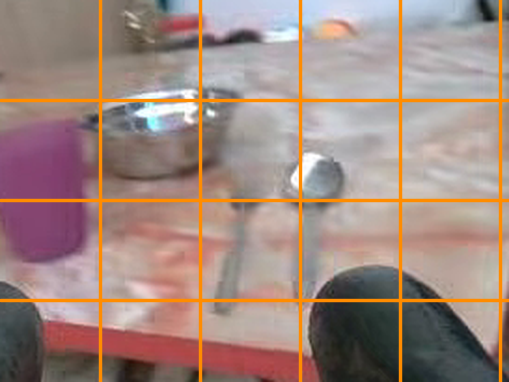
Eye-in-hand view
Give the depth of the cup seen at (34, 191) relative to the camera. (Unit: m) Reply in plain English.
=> In camera coordinates, the cup seen at (34, 191) has a depth of 0.456 meters.
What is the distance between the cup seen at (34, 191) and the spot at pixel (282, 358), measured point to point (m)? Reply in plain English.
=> The actual distance between the cup seen at (34, 191) and the spot at pixel (282, 358) is close to 0.199 meters.
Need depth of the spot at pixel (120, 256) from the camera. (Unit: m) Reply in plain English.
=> As far as I can tell, the spot at pixel (120, 256) is 0.472 meters from the camera.
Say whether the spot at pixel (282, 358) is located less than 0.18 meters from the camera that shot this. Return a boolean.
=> False
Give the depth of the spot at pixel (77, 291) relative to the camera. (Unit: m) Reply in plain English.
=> The distance from the camera to the spot at pixel (77, 291) is 0.431 meters.
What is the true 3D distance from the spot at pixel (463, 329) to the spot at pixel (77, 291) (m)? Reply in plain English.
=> The spot at pixel (77, 291) lies at a distance from the spot at pixel (463, 329) of about 0.366 meters.
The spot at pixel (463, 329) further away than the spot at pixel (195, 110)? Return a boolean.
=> False
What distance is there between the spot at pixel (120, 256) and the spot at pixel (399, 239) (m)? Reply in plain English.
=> Measured point to point, the spot at pixel (120, 256) and the spot at pixel (399, 239) are 0.168 meters apart.
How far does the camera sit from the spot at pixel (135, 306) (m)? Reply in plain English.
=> From the viewpoint of this photo, the spot at pixel (135, 306) is 0.406 meters away.
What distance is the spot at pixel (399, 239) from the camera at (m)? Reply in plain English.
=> The distance from the camera to the spot at pixel (399, 239) comes out to 0.456 meters.
